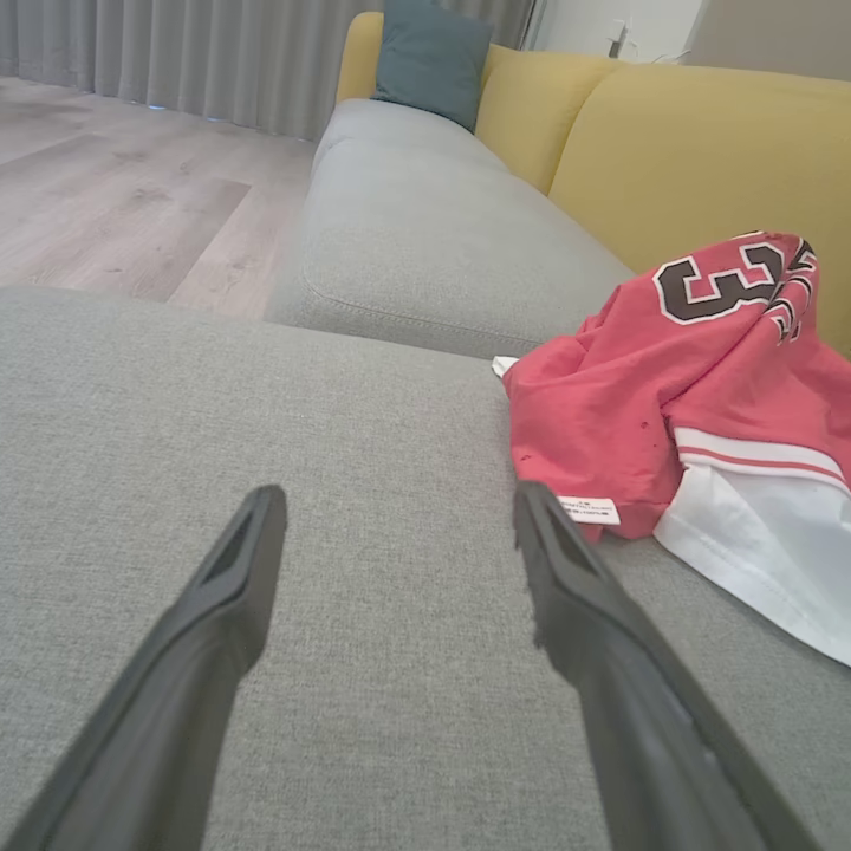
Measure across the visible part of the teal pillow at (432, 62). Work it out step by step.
True span ≈ 43.4 cm
Opposite edges: (380, 54), (481, 71)
Span in the image = sqrt((481 - 380)^2 + (71 - 54)^2) = 102 px
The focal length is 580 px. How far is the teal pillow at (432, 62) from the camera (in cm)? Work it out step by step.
Distance = focal length * true span / span in the image = 580 * 43.4 / 102 = 246.8 cm
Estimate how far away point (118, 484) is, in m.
0.251
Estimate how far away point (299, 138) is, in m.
3.337
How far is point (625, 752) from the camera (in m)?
0.064
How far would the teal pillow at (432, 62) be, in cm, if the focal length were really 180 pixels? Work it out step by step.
Distance = focal length * true span / span in the image = 180 * 43.4 / 102 = 76.6 cm
